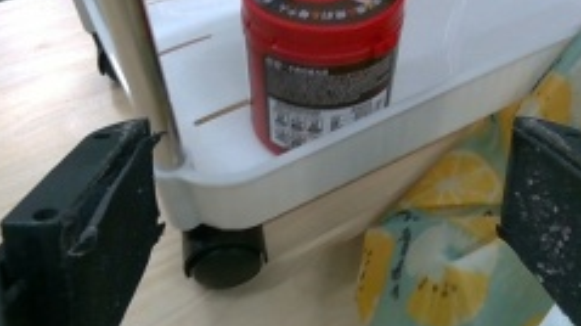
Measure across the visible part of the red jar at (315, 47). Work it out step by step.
True span ≈ 5.6 cm
Edge pixels: (250, 53), (397, 40)
Span in the image = √((397 − 250)² + (53 − 40)²) = 148 px
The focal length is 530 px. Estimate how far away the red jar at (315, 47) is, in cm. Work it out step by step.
Distance from the camera = focal length × true span / span in the image = 530 × 5.6 / 148 = 20.1 cm
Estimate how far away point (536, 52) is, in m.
0.231
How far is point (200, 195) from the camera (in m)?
0.191
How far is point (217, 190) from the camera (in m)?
0.188
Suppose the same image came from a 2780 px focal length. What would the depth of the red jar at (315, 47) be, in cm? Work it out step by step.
Distance from the camera = focal length × true span / span in the image = 2780 × 5.6 / 148 = 105.2 cm
